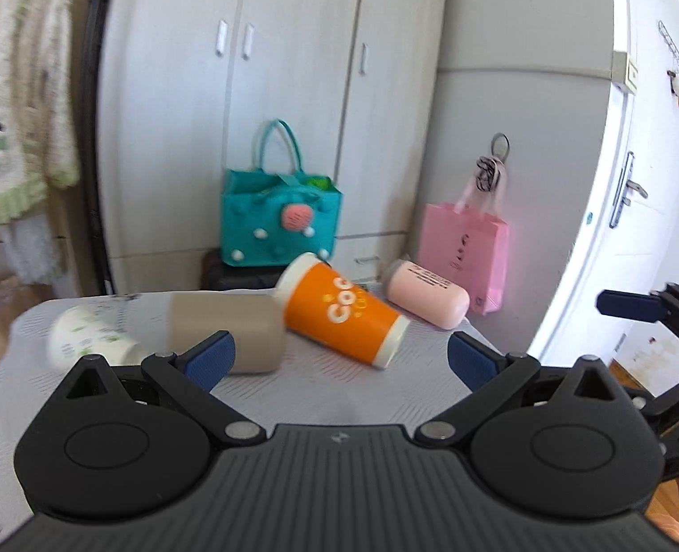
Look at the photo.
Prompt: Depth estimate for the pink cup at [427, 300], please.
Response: ~414 millimetres

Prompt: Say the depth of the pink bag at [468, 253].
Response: ~901 millimetres

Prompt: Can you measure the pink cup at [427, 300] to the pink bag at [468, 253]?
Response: ~557 millimetres

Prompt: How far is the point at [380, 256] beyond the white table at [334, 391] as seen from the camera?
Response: ~958 millimetres

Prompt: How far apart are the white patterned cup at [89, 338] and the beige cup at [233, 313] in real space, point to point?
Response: ~137 millimetres

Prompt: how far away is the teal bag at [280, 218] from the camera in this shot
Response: ~760 millimetres

